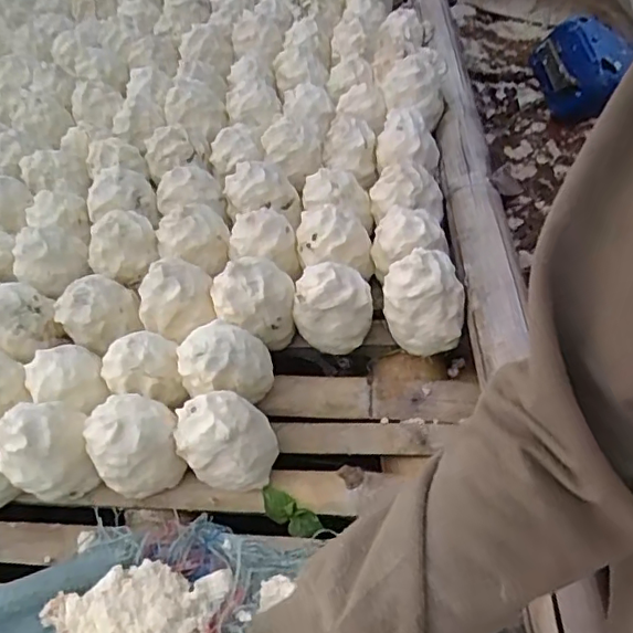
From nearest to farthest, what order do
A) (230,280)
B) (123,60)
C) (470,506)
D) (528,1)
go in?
(470,506), (230,280), (123,60), (528,1)

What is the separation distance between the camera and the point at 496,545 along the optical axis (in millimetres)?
311

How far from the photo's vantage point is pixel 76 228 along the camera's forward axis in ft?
2.581

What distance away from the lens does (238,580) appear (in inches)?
21.72

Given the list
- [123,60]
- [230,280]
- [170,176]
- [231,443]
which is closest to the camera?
[231,443]

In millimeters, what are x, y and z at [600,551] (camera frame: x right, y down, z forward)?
(146, 121, 319)

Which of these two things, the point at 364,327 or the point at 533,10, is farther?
the point at 533,10

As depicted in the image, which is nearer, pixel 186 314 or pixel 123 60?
pixel 186 314

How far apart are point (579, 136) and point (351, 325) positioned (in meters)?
1.544

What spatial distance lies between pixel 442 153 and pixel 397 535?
0.608m

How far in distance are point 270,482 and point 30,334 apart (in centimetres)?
30.8

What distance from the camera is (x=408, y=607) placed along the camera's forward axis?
0.985 feet

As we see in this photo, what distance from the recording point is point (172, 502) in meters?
0.624

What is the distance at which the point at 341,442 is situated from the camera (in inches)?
25.85

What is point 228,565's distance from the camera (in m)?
0.570

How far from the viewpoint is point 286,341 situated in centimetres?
71.0

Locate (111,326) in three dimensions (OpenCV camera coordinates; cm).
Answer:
(-22.9, 1.1, 68.6)

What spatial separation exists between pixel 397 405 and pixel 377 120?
41.6 cm

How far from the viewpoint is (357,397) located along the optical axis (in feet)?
2.210

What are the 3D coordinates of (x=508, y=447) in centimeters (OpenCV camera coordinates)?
(10.0, 6.8, 32.2)

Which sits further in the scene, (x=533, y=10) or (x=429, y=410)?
(x=533, y=10)

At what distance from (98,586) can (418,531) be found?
0.364 m
